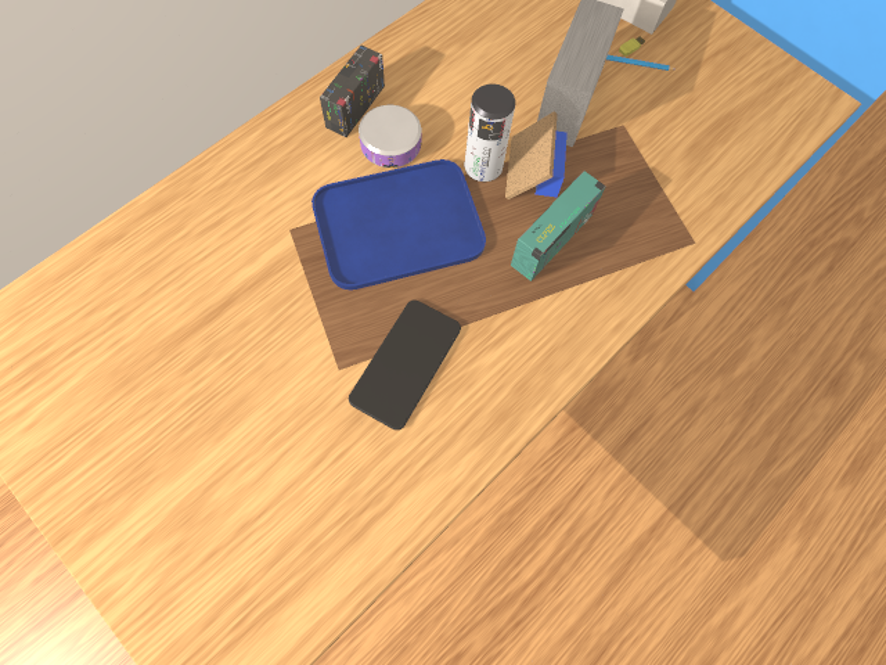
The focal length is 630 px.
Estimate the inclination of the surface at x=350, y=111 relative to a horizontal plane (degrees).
90°.
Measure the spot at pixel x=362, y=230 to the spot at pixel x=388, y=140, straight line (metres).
0.129 metres.
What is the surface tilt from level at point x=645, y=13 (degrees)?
90°.
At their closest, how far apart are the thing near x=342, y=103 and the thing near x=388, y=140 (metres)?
0.017 metres.
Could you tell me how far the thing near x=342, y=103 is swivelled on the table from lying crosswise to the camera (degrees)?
62°.
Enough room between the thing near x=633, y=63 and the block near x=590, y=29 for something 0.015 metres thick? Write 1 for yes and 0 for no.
0
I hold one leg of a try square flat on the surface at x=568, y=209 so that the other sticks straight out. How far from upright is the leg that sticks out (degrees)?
0°.
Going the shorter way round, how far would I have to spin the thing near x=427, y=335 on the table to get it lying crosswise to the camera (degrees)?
61°.
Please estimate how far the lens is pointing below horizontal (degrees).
68°.
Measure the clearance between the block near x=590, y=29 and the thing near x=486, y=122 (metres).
0.067 metres.
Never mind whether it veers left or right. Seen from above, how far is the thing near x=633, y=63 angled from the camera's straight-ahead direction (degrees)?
84°.
